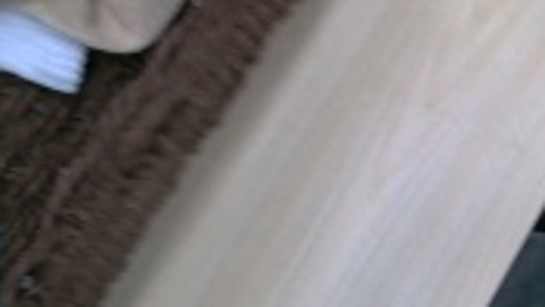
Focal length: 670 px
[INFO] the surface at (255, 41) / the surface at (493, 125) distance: 17.9 centimetres
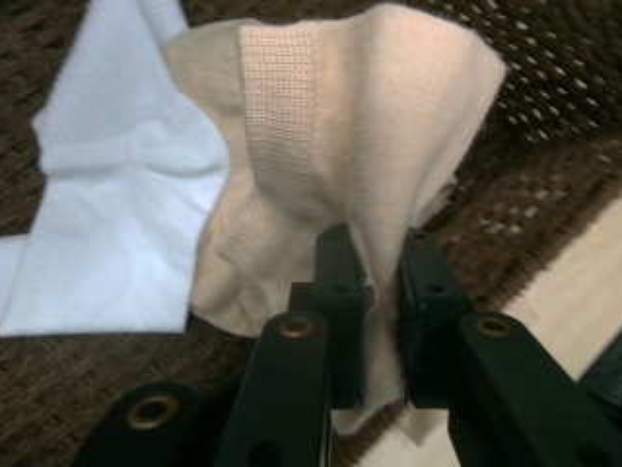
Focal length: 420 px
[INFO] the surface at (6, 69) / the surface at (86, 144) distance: 6.0 centimetres
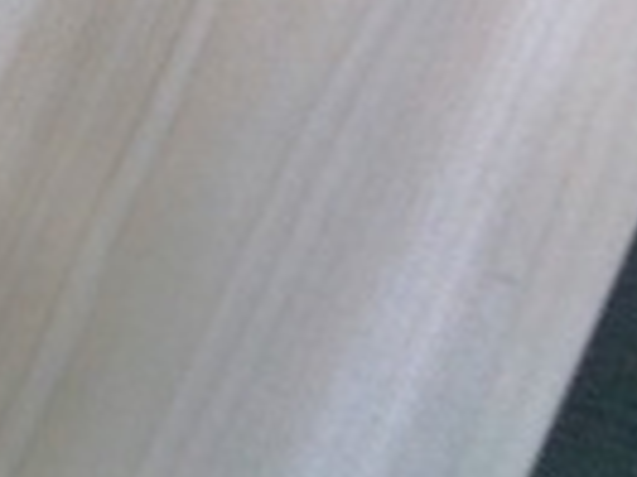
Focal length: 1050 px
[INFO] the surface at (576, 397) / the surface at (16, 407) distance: 16.4 centimetres
